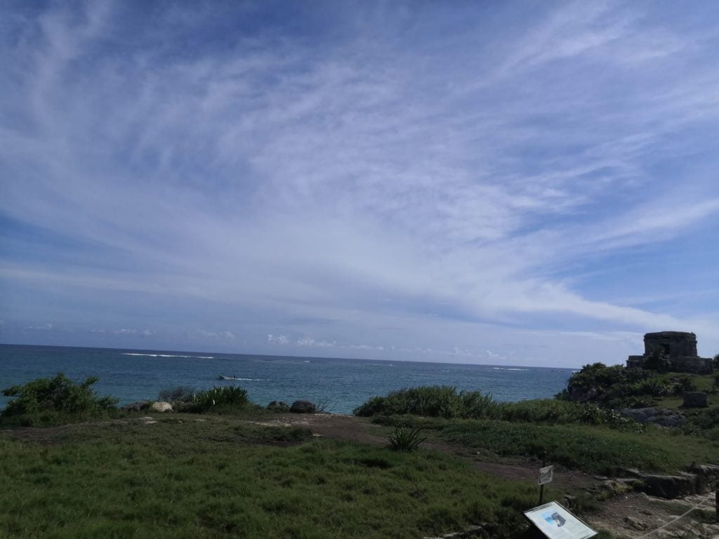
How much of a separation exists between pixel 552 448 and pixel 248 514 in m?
9.48

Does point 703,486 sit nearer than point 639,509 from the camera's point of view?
No

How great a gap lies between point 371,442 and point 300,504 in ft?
20.0

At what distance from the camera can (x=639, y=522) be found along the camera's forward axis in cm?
887

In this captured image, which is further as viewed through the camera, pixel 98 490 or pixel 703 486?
pixel 703 486

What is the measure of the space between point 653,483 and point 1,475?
12.9 meters

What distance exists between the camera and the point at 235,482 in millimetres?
8141

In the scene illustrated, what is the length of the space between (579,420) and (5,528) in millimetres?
21122

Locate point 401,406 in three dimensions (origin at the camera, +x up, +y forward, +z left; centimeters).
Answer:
(-606, 2136, -187)

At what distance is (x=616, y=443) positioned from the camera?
1428cm

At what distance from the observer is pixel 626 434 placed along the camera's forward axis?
58.1ft

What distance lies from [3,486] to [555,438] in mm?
13204

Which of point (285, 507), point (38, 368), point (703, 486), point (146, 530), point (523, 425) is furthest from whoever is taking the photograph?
point (38, 368)

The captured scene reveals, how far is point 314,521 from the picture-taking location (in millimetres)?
7020

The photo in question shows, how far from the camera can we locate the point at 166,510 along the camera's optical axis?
679 cm

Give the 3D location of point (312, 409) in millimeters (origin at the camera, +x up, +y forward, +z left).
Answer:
(-5830, 20141, 1943)

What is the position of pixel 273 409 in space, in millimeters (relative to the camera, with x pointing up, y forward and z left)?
(-5612, 19391, 3446)

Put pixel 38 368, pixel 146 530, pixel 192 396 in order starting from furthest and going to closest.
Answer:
pixel 38 368 > pixel 192 396 > pixel 146 530

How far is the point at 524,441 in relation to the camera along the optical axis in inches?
545

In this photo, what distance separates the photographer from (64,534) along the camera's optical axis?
575cm

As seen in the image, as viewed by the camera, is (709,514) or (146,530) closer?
(146,530)

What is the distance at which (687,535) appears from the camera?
28.2 ft

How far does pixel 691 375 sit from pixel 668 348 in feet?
25.1
